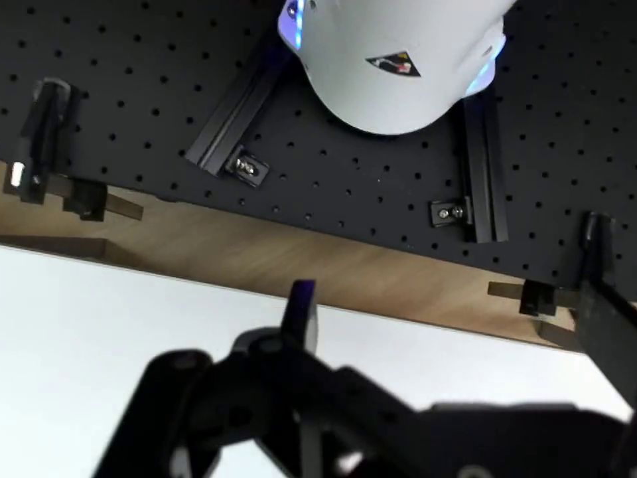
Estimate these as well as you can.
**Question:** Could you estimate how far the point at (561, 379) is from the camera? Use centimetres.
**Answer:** 49.1

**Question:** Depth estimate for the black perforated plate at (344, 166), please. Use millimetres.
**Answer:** 447

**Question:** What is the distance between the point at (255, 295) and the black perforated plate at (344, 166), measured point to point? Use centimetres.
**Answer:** 15.3

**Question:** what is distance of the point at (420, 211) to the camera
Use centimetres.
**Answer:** 44.7

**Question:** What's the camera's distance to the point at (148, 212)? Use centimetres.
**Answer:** 124.7

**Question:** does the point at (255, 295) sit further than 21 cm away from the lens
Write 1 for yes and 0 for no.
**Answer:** 1

